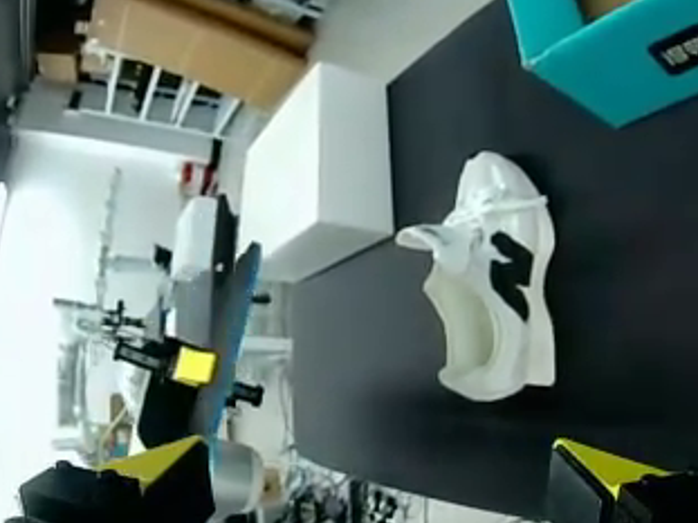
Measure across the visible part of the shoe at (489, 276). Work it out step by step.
Real size ≈ 14.0 cm
Edges: (427, 296), (547, 259)
Size in the image = sqrt((547 - 427)^2 + (296 - 259)^2) = 126 px
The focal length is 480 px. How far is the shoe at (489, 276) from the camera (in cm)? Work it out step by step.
Distance = focal length * real size / size in the image = 480 * 14.0 / 126 = 53.3 cm
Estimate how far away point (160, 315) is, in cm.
270.5
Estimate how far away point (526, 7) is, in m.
0.387
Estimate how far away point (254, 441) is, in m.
3.262
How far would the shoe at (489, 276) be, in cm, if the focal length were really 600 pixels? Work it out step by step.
Distance = focal length * real size / size in the image = 600 * 14.0 / 126 = 66.7 cm
